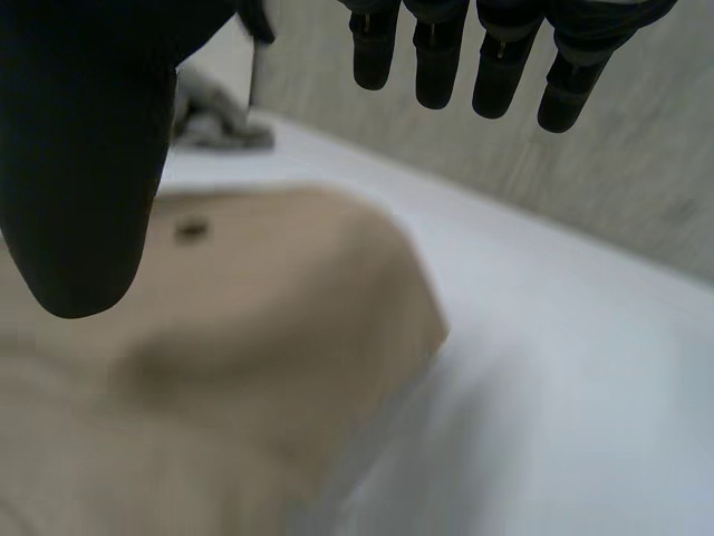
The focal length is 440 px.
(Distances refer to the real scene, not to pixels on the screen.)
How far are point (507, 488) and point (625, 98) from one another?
0.521 metres

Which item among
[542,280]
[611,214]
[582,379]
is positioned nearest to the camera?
[582,379]

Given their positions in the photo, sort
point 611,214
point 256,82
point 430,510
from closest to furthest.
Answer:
1. point 430,510
2. point 611,214
3. point 256,82

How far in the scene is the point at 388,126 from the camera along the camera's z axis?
745 millimetres

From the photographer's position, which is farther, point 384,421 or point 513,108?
point 513,108

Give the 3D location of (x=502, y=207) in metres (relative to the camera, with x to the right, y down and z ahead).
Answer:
(0.225, -0.086, 0.662)

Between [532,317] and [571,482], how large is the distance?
0.578 ft

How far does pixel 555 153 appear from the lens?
60.0 cm

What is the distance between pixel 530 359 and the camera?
12.74 inches

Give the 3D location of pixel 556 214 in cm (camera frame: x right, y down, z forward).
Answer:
(28.7, -7.0, 61.9)

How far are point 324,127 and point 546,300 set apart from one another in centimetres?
55.5

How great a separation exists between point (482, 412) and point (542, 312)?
175 millimetres

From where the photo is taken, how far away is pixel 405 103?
0.716m

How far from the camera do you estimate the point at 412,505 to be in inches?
7.82

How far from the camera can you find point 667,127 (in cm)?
52.0

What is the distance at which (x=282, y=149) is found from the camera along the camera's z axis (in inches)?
28.86

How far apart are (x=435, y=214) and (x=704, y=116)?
0.323 m

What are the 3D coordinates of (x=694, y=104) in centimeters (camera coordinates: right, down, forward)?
(39.2, -18.4, 50.1)

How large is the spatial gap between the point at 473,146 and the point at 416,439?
0.532 meters

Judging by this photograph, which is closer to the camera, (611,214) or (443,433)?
(443,433)

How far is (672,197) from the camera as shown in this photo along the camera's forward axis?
53.4cm

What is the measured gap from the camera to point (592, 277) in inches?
20.30

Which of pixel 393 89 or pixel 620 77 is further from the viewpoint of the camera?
pixel 393 89
